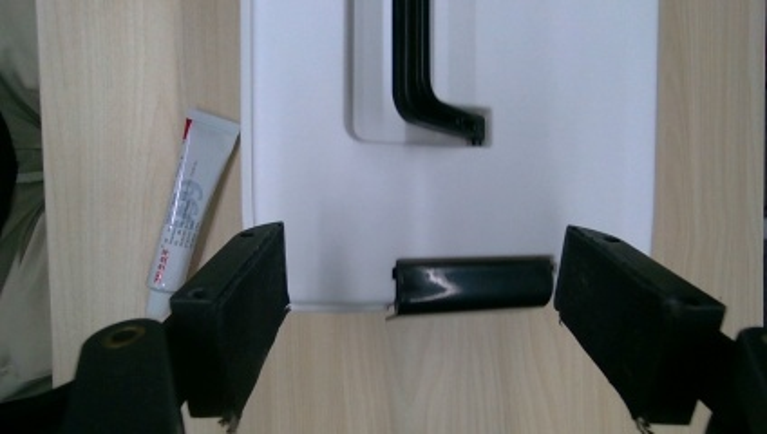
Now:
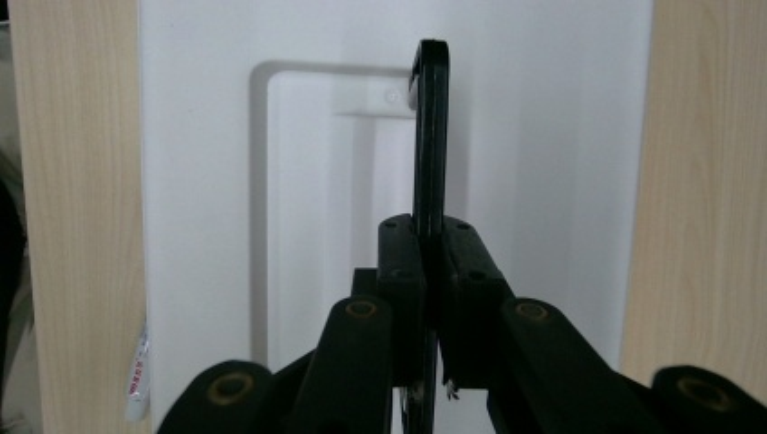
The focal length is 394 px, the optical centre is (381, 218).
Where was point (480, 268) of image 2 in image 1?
on the gripper
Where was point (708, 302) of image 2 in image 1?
[689, 206]
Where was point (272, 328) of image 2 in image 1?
[364, 88]
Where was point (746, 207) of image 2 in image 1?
[712, 119]
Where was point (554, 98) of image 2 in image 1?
out of view
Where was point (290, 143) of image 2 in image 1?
out of view
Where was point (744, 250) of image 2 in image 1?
[714, 158]
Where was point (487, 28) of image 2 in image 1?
out of view
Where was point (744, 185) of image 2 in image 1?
[709, 100]
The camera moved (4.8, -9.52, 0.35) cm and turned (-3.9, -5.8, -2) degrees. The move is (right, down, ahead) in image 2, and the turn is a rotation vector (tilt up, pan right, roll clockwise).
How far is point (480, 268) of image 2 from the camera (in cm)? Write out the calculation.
In image 1: it moves with the camera, so can't triangulate
Depth ≈ 7.8 cm
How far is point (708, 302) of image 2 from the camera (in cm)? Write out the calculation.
In image 1: (689, 206)
Lens distortion: small
Without the rotation = (689, 206) rotated by (3.9, 5.8, 2) degrees = (761, 189)
Disparity in y = 189 - 302 = -113 px
Pixels from centre = 189 - 218 = -29 px
Depth = (focal length · move down - pixels from centre · move ahead) / disparity = (394 · (-9.52) - (-29) · 0.35) / (-113) = (-3750.88 - (-10.15)) / (-113) = -3740.73 / (-113) = 33.1 cm
